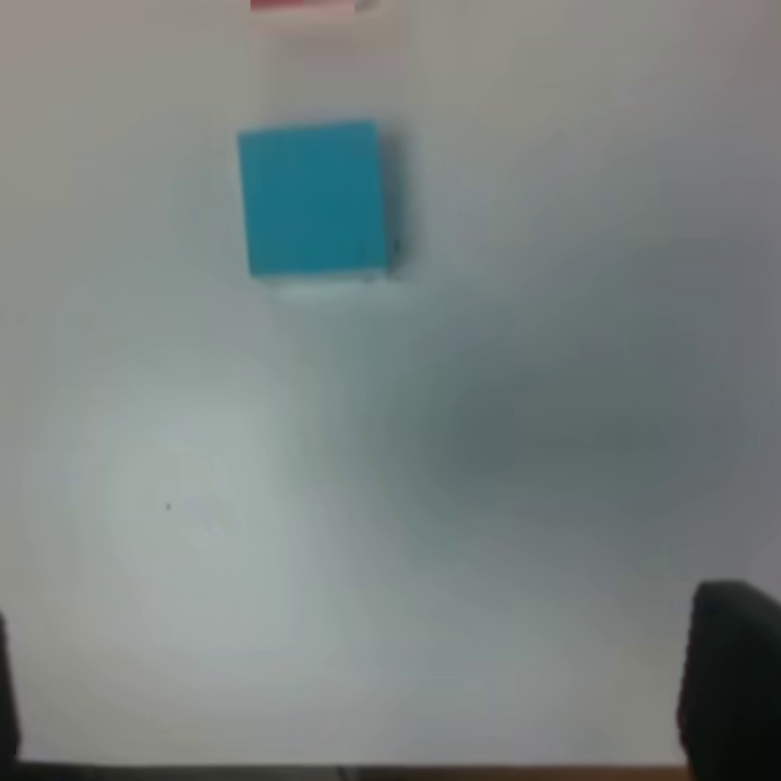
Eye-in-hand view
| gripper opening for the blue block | 41 mm |
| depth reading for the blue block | 281 mm |
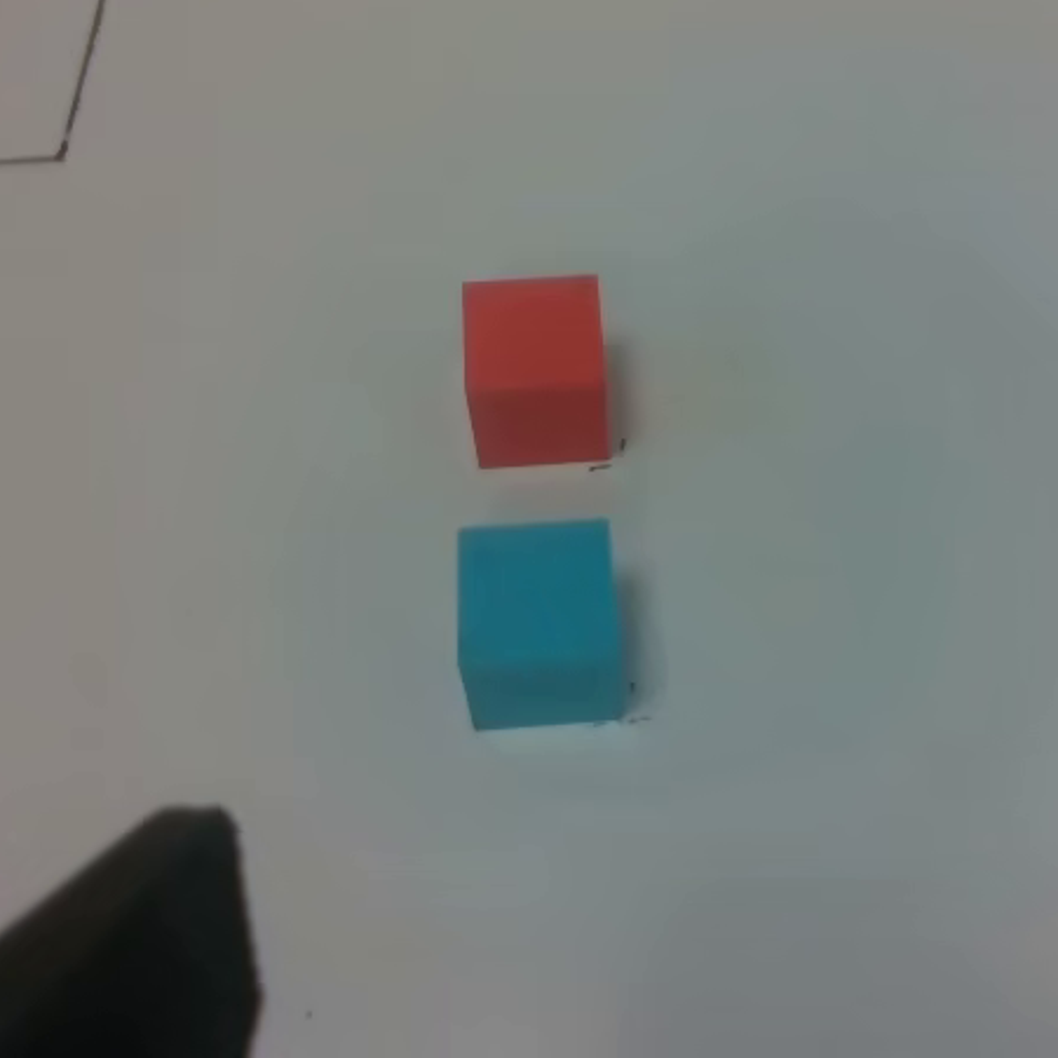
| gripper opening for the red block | 40 mm |
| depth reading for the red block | 402 mm |
